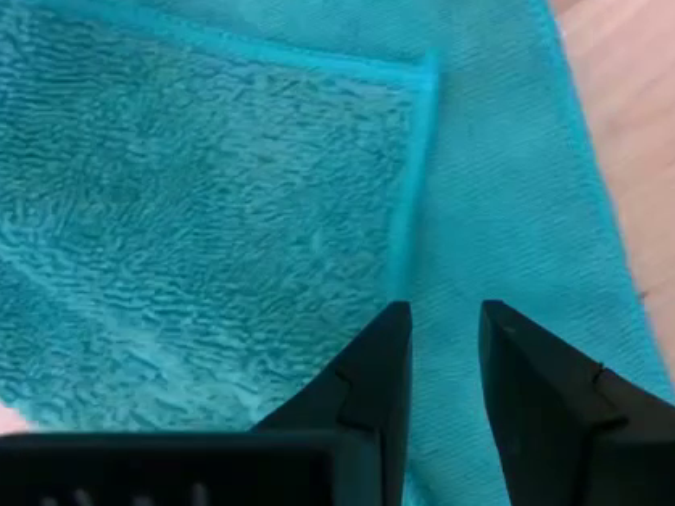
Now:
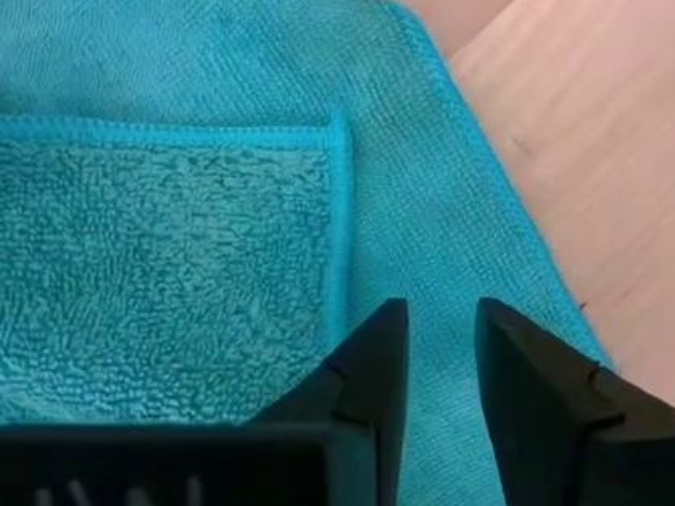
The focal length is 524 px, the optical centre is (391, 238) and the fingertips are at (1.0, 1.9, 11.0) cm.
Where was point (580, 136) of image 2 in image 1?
out of view
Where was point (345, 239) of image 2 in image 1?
[417, 186]
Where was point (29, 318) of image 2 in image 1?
[84, 213]
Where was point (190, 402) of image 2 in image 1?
[241, 325]
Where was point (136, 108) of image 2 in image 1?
[221, 14]
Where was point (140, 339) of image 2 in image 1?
[196, 253]
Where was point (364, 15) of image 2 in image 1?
out of view
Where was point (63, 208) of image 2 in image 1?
[133, 106]
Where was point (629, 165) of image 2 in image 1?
out of view
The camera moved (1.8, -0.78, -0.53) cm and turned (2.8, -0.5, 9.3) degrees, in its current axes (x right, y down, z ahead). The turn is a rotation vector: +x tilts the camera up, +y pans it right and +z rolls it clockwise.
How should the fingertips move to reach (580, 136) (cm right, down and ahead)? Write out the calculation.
In image 1: out of view, so can't triangulate
Depth ~ 13.7 cm
Right of the camera = (x - centre x) * depth / focal length = (580 - 391) * 13.7 / 524 = 4.9 cm
Down from the camera = (y - centre y) * depth / focal length = (136 - 238) * 13.7 / 524 = -2.7 cm
Offset = (right, down, depth) - fingertips = (4.9, -2.7, 13.7) - (1.0, 1.9, 11.0) = (3.9, -4.6, 2.7) cm
Would closing now pinch that exact spot? no
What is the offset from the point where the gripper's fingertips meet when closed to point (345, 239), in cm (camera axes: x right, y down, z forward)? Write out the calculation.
In image 1: (417, 186)
Lens distortion: small
With the camera's turn undone = (417, 186) rotated by (-2.8, 0.5, -9.3) degrees = (415, 208)
Disparity in x = 415 - 345 = 70 px
Pixels from centre = 415 - 391 = 24 px
Depth = (focal length * move right - pixels from centre * move ahead) / disparity = (524 * 1.8 - 24 * (-0.53)) / 70 = (943.2 - (-12.72)) / 70 = 955.92 / 70 = 13.7 cm
Right of the camera = (x - centre x) * depth / focal length = (345 - 391) * 13.7 / 524 = -1.2 cm
Down from the camera = (y - centre y) * depth / focal length = (239 - 238) * 13.7 / 524 = 0.0 cm
Offset = (right, down, depth) - fingertips = (-1.2, 0.0, 13.7) - (1.0, 1.9, 11.0) = (-2.2, -1.9, 2.7) cm
Would closing now pinch that exact spot? no
